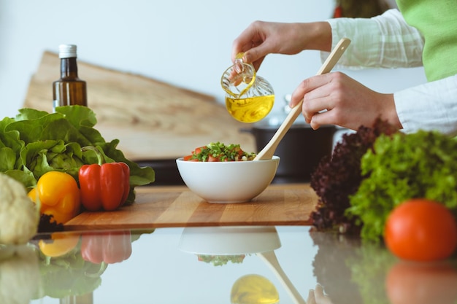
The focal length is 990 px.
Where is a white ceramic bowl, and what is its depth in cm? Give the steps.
Position in the image: (228, 178)
Opposite edges: (182, 179), (274, 176)
Size in the image = √((274 − 182)² + (179 − 176)²) = 92 px
Real size ≈ 14.7 cm
Depth = focal length × real size / size in the image = 990 × 14.7 / 92 = 158.2 cm
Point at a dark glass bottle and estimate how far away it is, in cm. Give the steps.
Position in the image: (68, 80)
Opposite edges: (67, 44), (70, 105)
Size in the image = √((70 − 67)² + (105 − 44)²) = 61 px
Real size ≈ 11.2 cm
Depth = focal length × real size / size in the image = 990 × 11.2 / 61 = 181.8 cm
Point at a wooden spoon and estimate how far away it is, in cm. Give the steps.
Position in the image: (298, 108)
Opposite edges: (261, 159), (346, 38)
Size in the image = √((346 − 261)² + (159 − 38)²) = 148 px
Real size ≈ 23.4 cm
Depth = focal length × real size / size in the image = 990 × 23.4 / 148 = 156.5 cm
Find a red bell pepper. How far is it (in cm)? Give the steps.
Position in the image: (104, 185)
Opposite edges: (81, 203), (128, 166)
Size in the image = √((128 − 81)² + (203 − 166)²) = 60 px
Real size ≈ 9.4 cm
Depth = focal length × real size / size in the image = 990 × 9.4 / 60 = 155.1 cm
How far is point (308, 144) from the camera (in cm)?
215.8
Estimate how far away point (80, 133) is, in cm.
167.7
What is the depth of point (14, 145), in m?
1.569
